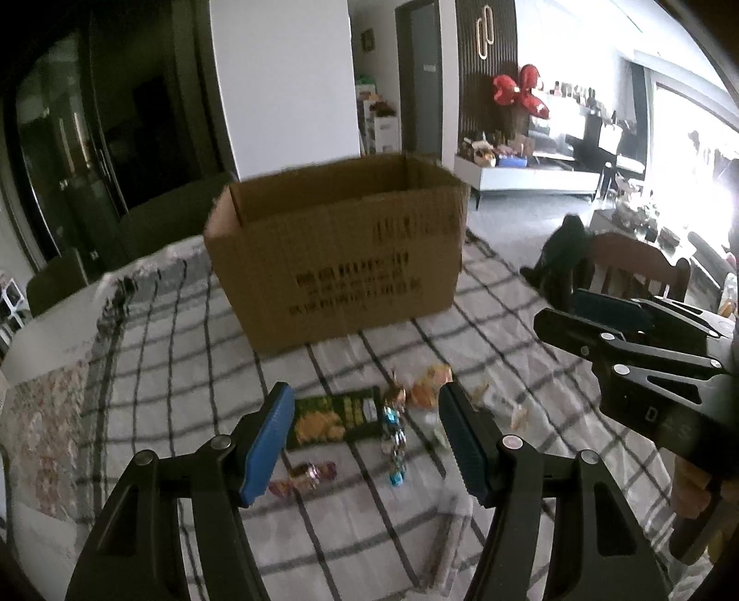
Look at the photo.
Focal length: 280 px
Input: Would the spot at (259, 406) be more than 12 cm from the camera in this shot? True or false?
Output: True
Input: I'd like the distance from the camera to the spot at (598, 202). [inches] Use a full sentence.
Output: The z-distance from the camera to the spot at (598, 202) is 94.9 in.
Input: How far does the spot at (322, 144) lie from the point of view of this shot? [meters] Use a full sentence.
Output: The spot at (322, 144) is at a depth of 1.138 m.
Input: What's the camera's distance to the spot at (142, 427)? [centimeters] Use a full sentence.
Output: The distance between the lens and the spot at (142, 427) is 22.8 cm.
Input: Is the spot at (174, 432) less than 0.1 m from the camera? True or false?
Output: False
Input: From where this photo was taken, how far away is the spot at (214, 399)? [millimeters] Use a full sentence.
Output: Seen from the camera, the spot at (214, 399) lies at a depth of 258 mm.
